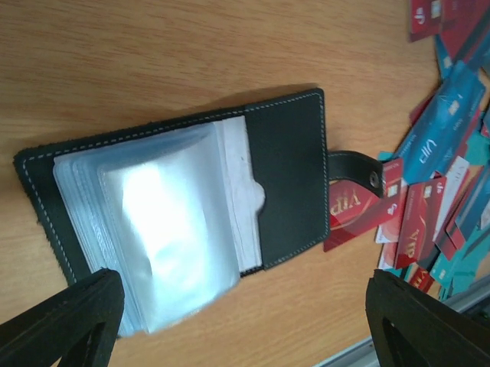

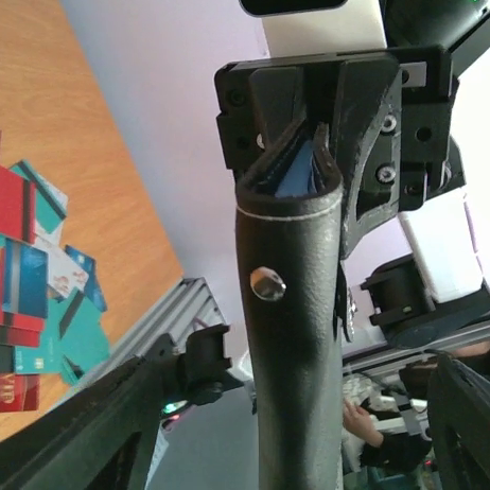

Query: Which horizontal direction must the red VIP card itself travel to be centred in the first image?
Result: Left
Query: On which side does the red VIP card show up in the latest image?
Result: Left
